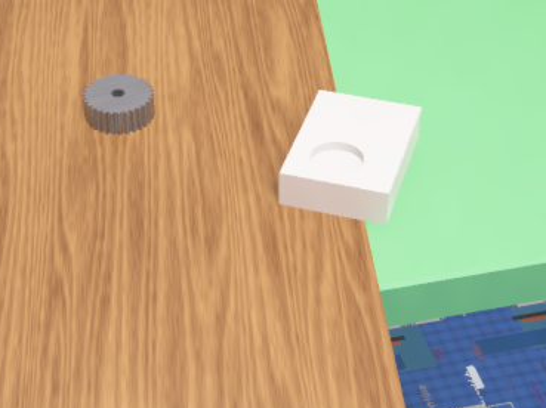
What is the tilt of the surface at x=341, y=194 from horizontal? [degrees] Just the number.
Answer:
90
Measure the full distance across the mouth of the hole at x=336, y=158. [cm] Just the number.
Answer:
2.7
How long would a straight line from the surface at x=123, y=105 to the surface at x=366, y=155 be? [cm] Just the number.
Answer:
13.5
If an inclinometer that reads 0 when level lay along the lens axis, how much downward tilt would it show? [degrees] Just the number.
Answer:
39
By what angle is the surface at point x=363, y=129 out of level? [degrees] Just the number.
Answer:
0
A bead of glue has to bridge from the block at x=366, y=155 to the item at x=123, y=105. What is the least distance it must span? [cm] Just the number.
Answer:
8.5
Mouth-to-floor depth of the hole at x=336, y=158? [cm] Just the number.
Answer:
0.5
